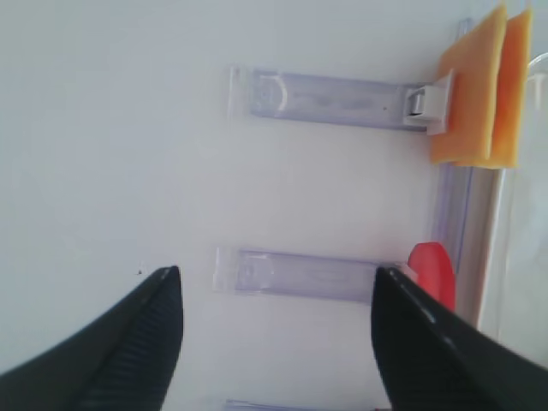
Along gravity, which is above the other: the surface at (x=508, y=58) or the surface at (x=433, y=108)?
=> The surface at (x=508, y=58).
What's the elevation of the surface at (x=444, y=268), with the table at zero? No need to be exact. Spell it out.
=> Seven centimetres.
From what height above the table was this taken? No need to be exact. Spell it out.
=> Thirty-three centimetres.
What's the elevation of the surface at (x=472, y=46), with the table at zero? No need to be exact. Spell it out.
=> Six centimetres.
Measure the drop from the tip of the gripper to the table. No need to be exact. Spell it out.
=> Twenty-one centimetres.
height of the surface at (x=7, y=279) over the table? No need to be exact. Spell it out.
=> Zero centimetres.
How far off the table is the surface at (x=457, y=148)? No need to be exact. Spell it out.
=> Six centimetres.
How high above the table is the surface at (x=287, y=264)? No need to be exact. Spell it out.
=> Zero centimetres.
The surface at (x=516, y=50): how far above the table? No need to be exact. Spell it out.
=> Eight centimetres.
